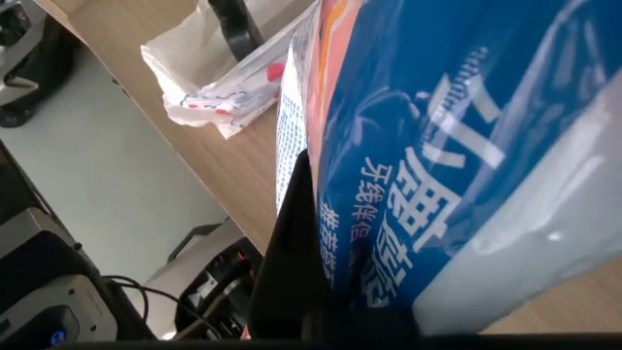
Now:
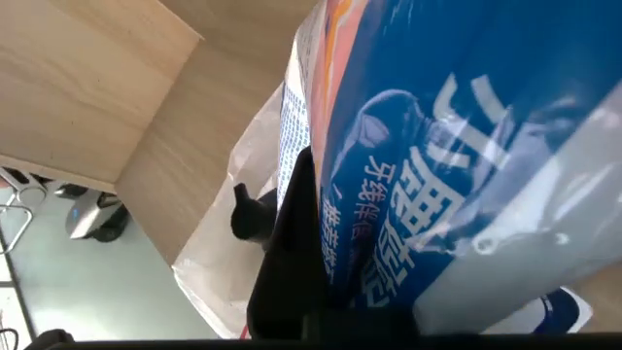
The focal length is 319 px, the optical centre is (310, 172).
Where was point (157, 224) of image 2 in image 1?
[114, 51]
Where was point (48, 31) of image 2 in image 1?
out of view
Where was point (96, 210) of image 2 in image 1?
[2, 85]
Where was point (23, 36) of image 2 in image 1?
out of view
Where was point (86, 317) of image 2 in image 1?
out of view
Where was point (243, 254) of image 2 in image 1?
[194, 70]
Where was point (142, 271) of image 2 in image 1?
[44, 165]
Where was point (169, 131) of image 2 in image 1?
out of view
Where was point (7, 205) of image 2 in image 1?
out of view
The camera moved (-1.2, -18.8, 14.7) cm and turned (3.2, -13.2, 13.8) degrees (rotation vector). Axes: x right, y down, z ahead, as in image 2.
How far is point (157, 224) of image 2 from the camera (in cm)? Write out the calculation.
Match in image 1: (114, 51)
Lens distortion: small
Without the rotation = (114, 51) rotated by (-3.2, 13.2, -13.8) degrees = (188, 118)
Disparity in y = 118 − 224 = -106 px
Pixels from centre = 118 − 172 = -54 px
Depth = (focal length × move down − pixels from centre × move ahead) ÷ disparity = (319 × (-18.8) − (-54) × 14.7) ÷ (-106) = (-5997.2 − (-793.8)) ÷ (-106) = -5203.4 ÷ (-106) = 49.1 cm
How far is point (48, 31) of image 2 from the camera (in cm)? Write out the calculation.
Match in image 1: out of view, so can't triangulate
Estimated depth ≈ 43.6 cm
